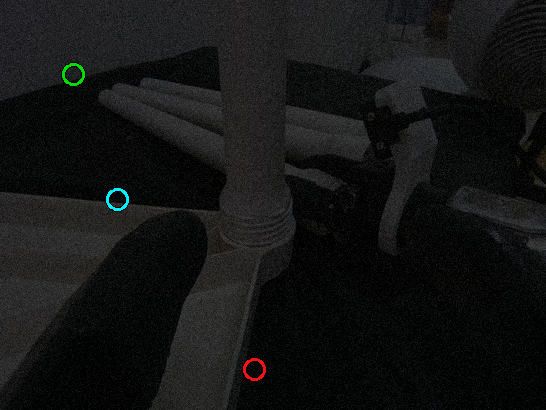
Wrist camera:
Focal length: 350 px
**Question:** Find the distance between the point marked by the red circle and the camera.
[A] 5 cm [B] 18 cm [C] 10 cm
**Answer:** [B] 18 cm

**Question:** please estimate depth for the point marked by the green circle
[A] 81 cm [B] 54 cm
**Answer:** [B] 54 cm

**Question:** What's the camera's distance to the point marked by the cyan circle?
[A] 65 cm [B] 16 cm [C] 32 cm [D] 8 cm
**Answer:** [C] 32 cm

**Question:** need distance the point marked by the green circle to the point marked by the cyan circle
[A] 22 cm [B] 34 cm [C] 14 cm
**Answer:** [B] 34 cm

